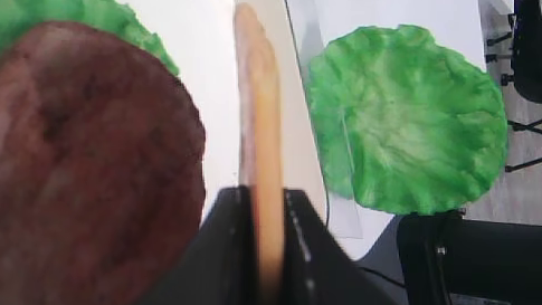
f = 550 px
Q1. The lettuce leaf at [409, 120] — how far ahead of the fingertips along the approach axis?
1. 83.5 centimetres
2. 8.3 centimetres
3. 38.6 centimetres
4. 17.9 centimetres
A1. 4

Q2. Determine the axial distance between the fingertips and the meat patty at [64, 188].
A2. 2.0 centimetres

Q3. so is the meat patty at [64, 188] left of the tool tip or what
1. Yes
2. No
A3. 1

Q4. I need to center on the lettuce leaf at [409, 120]. Shift left or right?
1. right
2. left
A4. 1

